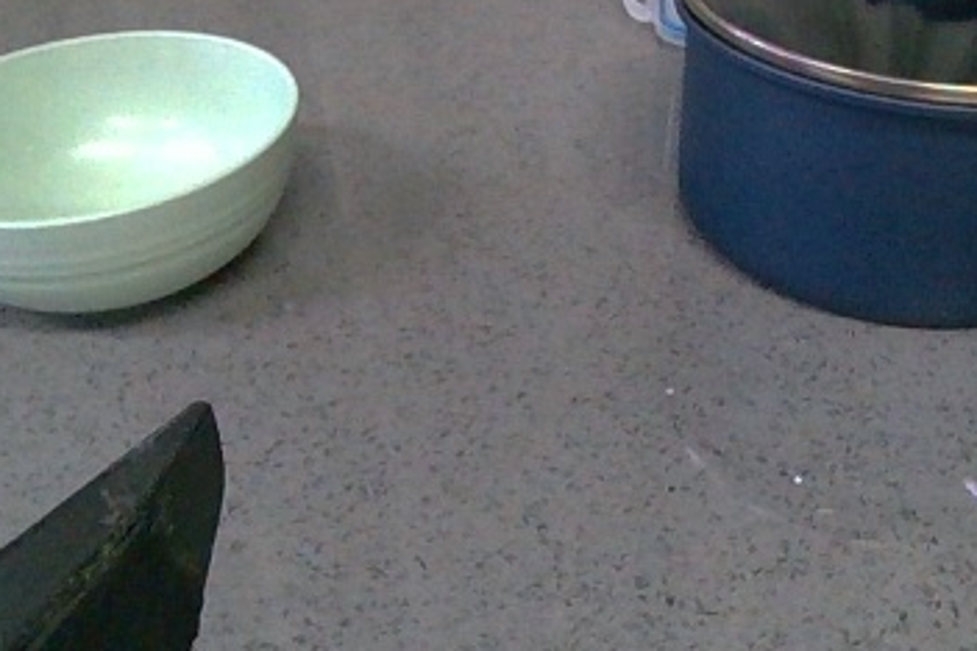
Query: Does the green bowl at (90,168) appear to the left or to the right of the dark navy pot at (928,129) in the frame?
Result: left
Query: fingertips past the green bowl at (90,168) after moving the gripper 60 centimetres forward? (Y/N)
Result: Y
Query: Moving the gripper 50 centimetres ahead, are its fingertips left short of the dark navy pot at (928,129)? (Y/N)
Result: N
